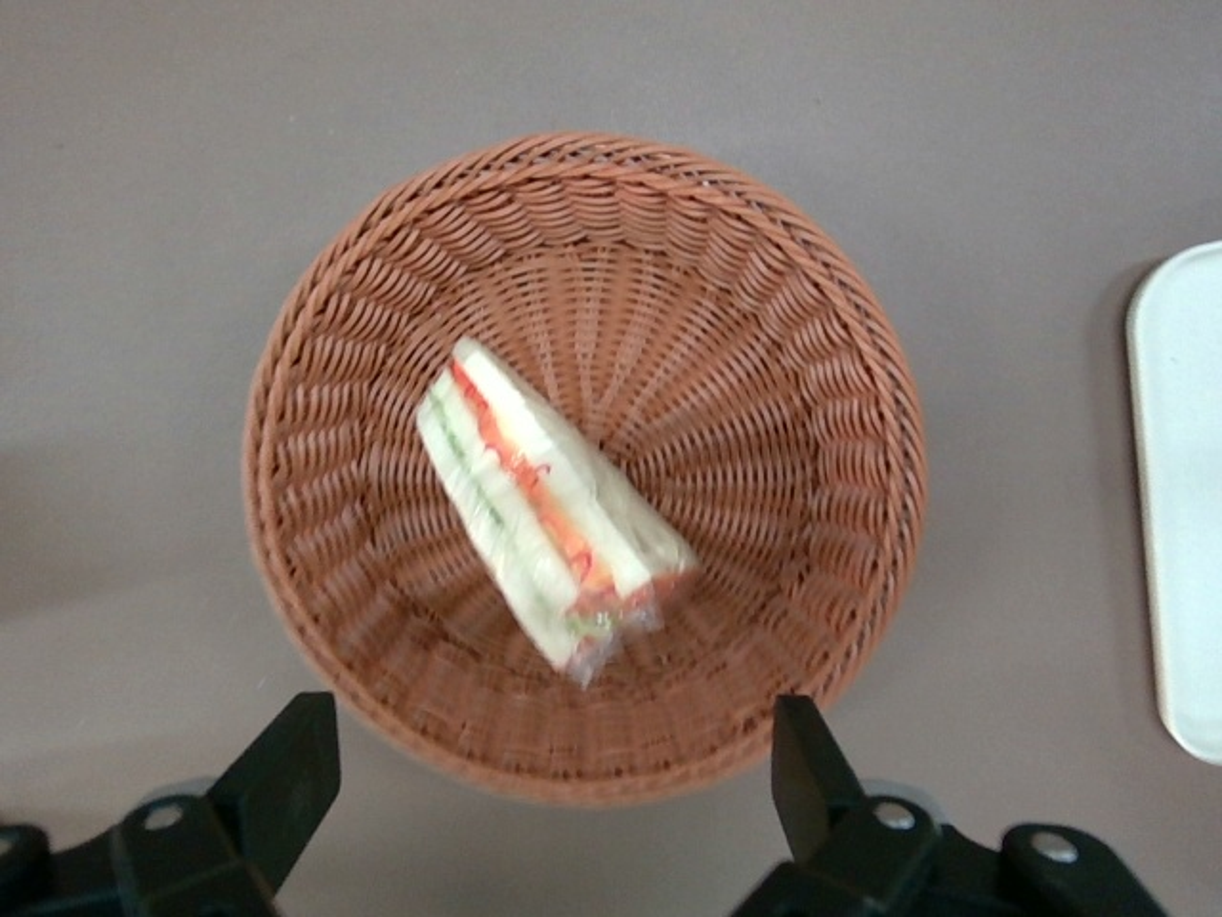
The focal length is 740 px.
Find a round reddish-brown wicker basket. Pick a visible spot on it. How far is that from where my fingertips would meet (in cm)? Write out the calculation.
Where the fingertips would meet: pixel (561, 705), depth ≈ 16.3 cm
Round reddish-brown wicker basket: pixel (802, 344), depth ≈ 33.2 cm
Ahead = object depth − fingertip depth = 33.2 − 16.3 = 16.9 cm
Right of the fingertips ≈ 9.6 cm
Down from the fingertips ≈ -10.8 cm
Straight-line distance = √(ahead² + right² + down²) = √(16.9² + 9.6² + (-10.8)²) = 22.2 cm
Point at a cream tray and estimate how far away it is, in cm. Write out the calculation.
Pixel: (1184, 516)
Opposite edges: (1173, 256), (1173, 738)
Apparent size = 738 − 256 = 482 px
Physical size ≈ 24.3 cm
Distance = focal length × physical size ÷ apparent size = 740 × 24.3 ÷ 482 = 37.3 cm
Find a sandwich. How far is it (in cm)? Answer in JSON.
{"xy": [545, 507], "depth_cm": 27.2}
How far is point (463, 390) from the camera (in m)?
0.32
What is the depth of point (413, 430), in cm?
35.4
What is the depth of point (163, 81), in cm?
34.0
